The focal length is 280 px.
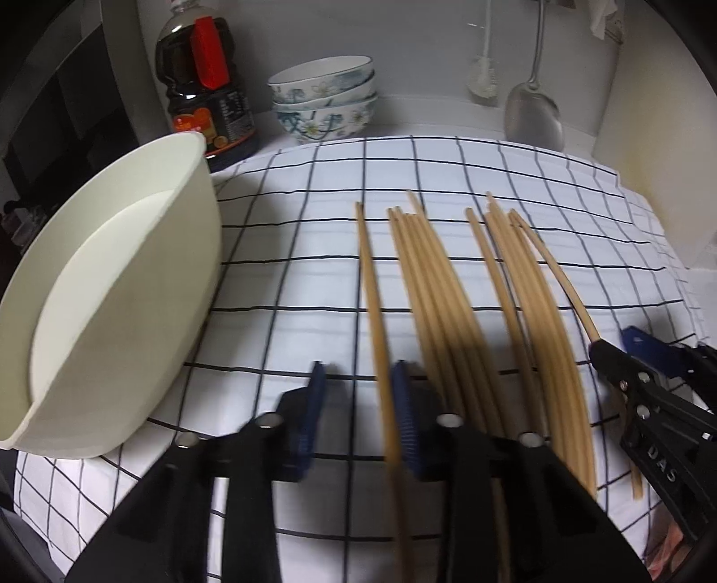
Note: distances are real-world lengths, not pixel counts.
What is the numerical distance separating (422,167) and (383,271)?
4.92 inches

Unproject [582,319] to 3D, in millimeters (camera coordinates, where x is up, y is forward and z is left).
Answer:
(-13, 136, -147)

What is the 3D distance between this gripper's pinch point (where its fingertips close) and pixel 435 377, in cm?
3.7

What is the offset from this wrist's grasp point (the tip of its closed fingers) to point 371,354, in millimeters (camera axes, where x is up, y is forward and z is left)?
(7, 6, -6)

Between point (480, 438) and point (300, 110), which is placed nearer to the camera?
point (480, 438)

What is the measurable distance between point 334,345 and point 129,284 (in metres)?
0.101

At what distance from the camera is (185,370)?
132 mm

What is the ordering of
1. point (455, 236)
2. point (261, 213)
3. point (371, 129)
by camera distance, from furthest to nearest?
point (371, 129) > point (261, 213) > point (455, 236)

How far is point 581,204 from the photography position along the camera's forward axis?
0.679 feet

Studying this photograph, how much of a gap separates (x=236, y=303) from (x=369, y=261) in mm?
87

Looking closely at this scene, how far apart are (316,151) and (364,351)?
0.670ft

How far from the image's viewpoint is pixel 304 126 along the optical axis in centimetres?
23.7

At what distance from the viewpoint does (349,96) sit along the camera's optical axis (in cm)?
21.4

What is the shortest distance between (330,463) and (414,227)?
0.155 meters

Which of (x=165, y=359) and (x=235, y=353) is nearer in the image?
(x=165, y=359)

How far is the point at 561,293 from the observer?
0.149m

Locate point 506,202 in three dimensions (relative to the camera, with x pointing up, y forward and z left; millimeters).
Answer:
(84, 204, -129)

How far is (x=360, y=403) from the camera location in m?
0.122

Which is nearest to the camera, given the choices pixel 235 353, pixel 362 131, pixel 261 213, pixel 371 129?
pixel 235 353

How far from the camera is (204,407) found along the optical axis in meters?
0.120

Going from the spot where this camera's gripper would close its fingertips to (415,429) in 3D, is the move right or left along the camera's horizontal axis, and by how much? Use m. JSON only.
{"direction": "right", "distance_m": 0.017}

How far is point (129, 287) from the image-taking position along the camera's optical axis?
7.5 centimetres

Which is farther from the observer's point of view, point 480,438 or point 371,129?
point 371,129

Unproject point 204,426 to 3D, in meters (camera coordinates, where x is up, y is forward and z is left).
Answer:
(-0.065, 0.114, 0.079)

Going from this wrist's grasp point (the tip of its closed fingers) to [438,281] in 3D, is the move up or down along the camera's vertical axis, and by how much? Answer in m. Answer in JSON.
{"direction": "up", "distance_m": 0.045}

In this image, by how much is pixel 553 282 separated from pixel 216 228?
224 mm

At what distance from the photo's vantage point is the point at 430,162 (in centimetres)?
22.6
